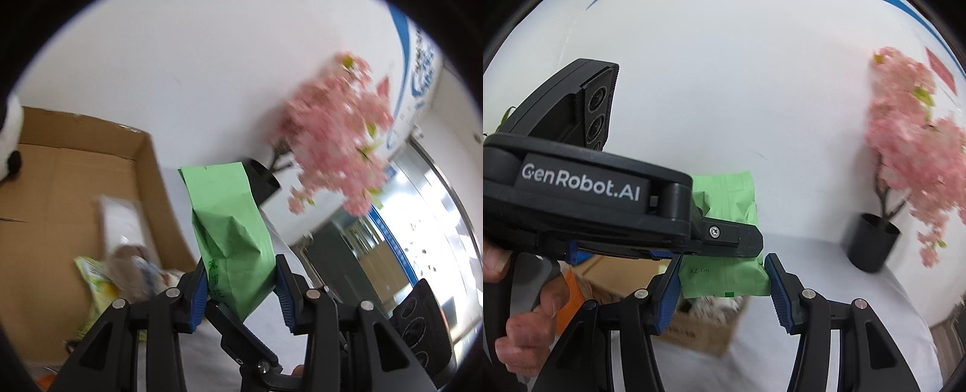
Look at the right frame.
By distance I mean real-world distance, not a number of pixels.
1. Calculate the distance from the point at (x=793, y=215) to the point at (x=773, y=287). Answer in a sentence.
The direct distance between the point at (x=793, y=215) and the point at (x=773, y=287) works out to 35.5 centimeters.
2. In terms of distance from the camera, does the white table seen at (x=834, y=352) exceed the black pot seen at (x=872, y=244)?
No
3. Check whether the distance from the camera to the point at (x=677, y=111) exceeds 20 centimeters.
Yes
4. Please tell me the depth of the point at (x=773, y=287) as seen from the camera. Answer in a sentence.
The camera is separated from the point at (x=773, y=287) by 9.7 centimeters.
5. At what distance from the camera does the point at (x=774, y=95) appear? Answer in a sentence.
The camera sees the point at (x=774, y=95) at a depth of 33.2 centimeters.
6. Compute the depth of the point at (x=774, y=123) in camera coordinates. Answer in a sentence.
The estimated depth of the point at (x=774, y=123) from the camera is 35.6 centimeters.
